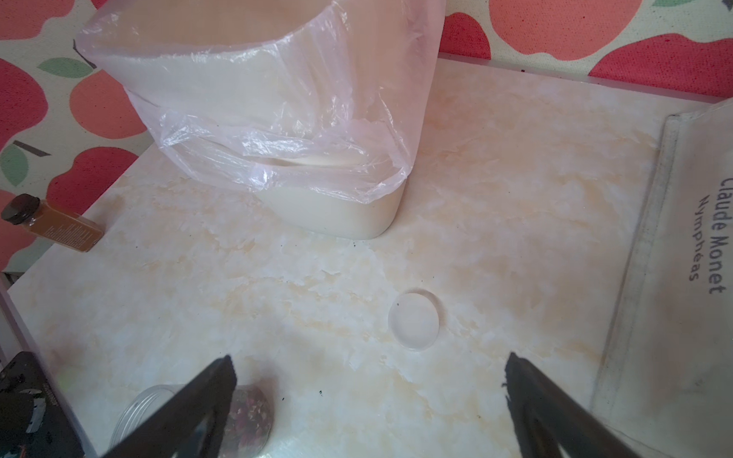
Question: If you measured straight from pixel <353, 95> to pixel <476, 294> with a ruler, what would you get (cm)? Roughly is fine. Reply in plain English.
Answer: Straight-line distance, pixel <353, 95> to pixel <476, 294>: 25 cm.

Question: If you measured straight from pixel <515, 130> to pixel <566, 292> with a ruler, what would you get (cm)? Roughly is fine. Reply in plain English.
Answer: Straight-line distance, pixel <515, 130> to pixel <566, 292>: 22 cm.

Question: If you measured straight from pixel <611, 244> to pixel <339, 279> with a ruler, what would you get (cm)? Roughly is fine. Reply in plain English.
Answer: Straight-line distance, pixel <611, 244> to pixel <339, 279>: 31 cm.

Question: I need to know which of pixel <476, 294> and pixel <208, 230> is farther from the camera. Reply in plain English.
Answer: Out of pixel <476, 294> and pixel <208, 230>, the one further from the camera is pixel <208, 230>.

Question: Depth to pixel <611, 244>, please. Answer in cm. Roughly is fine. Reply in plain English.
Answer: The estimated depth of pixel <611, 244> from the camera is 31 cm.

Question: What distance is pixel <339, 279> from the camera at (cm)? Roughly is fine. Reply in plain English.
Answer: From where the picture was taken, pixel <339, 279> is about 37 cm away.

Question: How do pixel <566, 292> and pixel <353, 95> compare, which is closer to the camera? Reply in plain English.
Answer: Of pixel <353, 95> and pixel <566, 292>, the one nearer the lens is pixel <353, 95>.

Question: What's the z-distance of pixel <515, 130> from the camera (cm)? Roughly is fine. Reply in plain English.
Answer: From where the picture was taken, pixel <515, 130> is about 40 cm away.

